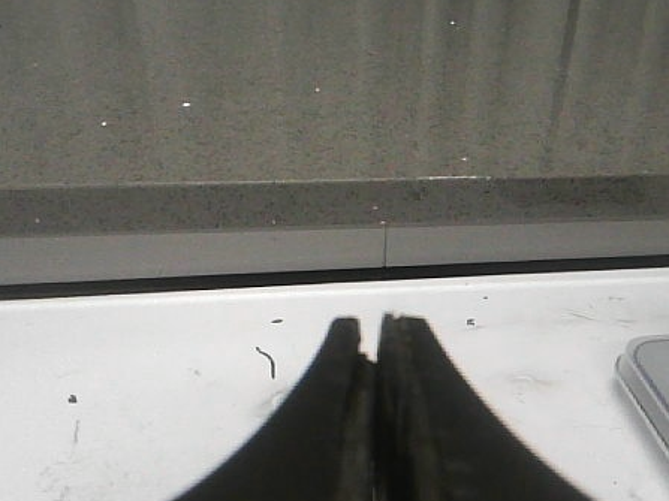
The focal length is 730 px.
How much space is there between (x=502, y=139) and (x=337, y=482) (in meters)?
0.574

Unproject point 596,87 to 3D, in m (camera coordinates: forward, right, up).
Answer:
(0.733, 0.269, 0.167)

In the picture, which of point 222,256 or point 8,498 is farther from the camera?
point 222,256

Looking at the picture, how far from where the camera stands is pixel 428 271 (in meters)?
0.619

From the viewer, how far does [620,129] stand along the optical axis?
64.1 centimetres

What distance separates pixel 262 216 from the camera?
0.561 m

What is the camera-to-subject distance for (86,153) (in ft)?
1.911

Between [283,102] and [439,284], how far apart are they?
229 mm

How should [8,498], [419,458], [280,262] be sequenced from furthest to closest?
[280,262]
[8,498]
[419,458]

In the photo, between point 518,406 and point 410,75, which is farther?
point 410,75

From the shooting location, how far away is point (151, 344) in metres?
0.537

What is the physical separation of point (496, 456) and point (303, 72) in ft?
2.320

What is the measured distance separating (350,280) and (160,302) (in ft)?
0.490

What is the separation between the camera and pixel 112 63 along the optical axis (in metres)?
0.763

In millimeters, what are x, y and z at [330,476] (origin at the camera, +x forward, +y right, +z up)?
(75, 0, -22)

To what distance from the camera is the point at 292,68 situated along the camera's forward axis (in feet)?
2.516

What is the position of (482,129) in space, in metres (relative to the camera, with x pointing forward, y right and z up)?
(0.636, 0.131, 0.107)

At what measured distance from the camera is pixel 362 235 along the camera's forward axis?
0.586m

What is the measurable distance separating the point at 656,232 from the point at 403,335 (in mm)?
561

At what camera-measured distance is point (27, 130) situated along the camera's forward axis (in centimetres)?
61.6

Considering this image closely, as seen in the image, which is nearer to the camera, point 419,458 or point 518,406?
point 419,458

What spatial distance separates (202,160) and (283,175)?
6.7cm

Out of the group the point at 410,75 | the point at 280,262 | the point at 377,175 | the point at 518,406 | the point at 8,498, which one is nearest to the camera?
the point at 8,498
